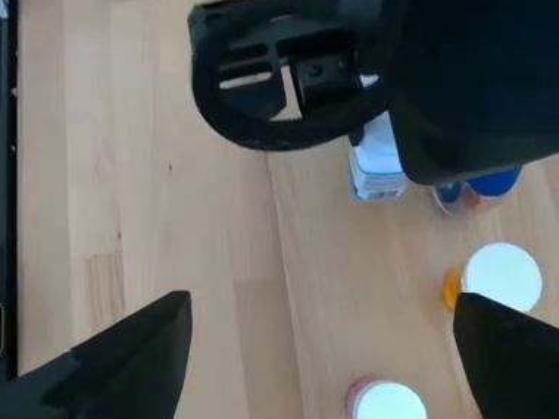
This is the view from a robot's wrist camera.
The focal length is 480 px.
Along the camera's viewing axis, the white cap at <390, 418> is 26.2cm out.
With the gripper as reference, the white cap at <390, 418> sits to the right.
